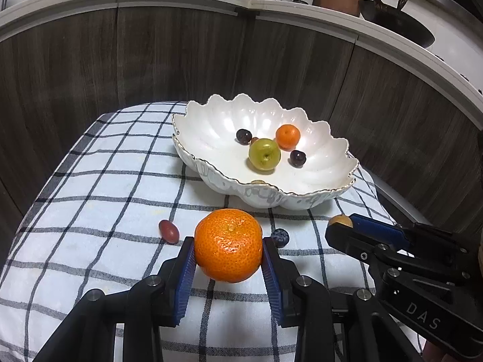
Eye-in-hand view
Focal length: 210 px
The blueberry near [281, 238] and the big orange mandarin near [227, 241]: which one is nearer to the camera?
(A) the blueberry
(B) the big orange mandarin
(B) the big orange mandarin

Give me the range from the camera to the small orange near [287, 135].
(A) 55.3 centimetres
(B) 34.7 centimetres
(B) 34.7 centimetres

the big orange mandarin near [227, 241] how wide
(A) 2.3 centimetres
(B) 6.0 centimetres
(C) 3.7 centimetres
(C) 3.7 centimetres

